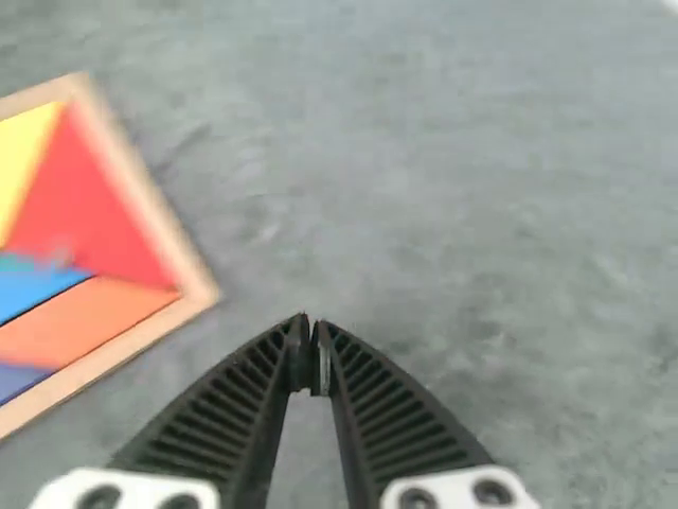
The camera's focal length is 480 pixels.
[request] Please report the distance between the lens and the spot at pixel 119,70. Give it in mm.
[reply] 226 millimetres
[request] Say how far the spot at pixel 81,144 is from the spot at pixel 45,107. Give it in mm.
[reply] 22 millimetres
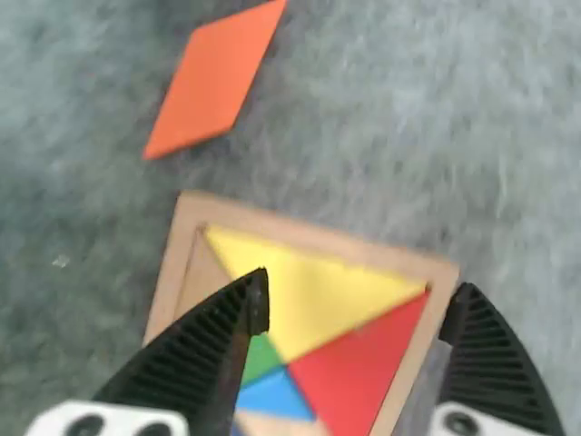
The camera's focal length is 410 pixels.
[request] Please report the distance between the lens and the spot at pixel 9,94. Give it in mm.
[reply] 150 millimetres
[request] Say how far the spot at pixel 199,133 is from the spot at pixel 9,94. Give it in mm.
[reply] 69 millimetres
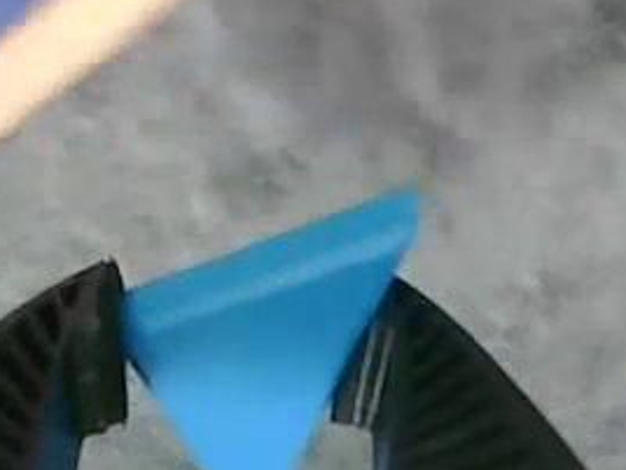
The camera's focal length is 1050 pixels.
[request] Please report the distance between the lens and the spot at pixel 421,3. Give it in mm.
[reply] 138 millimetres
[request] Say how far the spot at pixel 202,99 is from the spot at pixel 92,94. Give it in mm.
[reply] 15 millimetres
